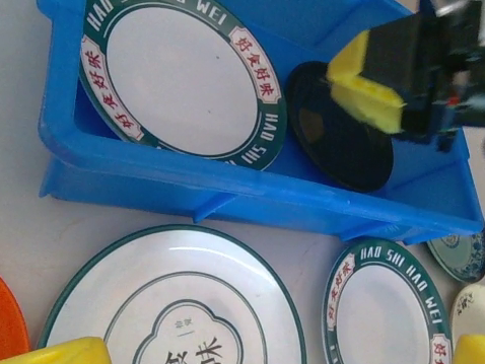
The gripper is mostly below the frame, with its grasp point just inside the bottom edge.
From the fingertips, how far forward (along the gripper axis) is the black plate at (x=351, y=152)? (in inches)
13.1 inches.
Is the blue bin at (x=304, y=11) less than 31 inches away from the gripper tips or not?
Yes.
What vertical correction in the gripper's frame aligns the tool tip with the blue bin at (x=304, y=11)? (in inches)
3.0 inches up.
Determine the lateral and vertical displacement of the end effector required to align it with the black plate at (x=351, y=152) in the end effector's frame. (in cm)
7.6 centimetres right, 5.6 centimetres down.
